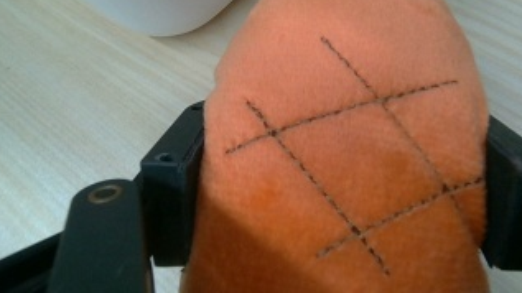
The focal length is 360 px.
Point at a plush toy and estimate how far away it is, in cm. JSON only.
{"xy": [341, 201], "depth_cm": 6.6}
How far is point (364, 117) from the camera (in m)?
0.070
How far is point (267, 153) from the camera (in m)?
0.069
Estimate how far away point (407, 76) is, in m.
0.072
